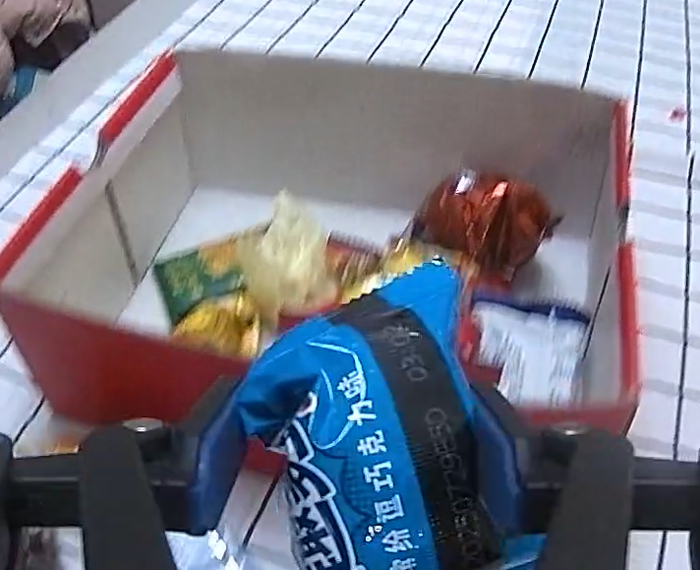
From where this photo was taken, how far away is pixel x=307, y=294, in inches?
About 15.5 inches
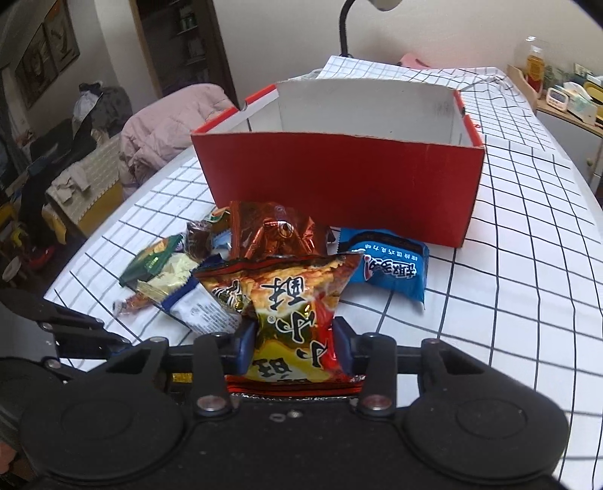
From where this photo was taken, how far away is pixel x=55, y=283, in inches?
About 12.1 inches
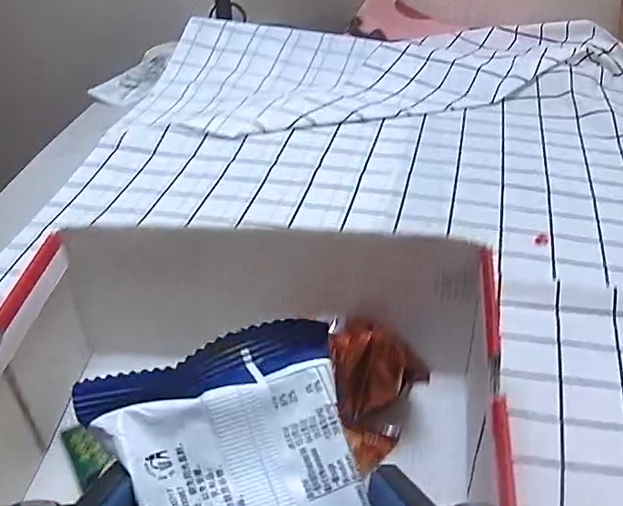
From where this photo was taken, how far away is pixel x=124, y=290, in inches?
About 17.8 inches
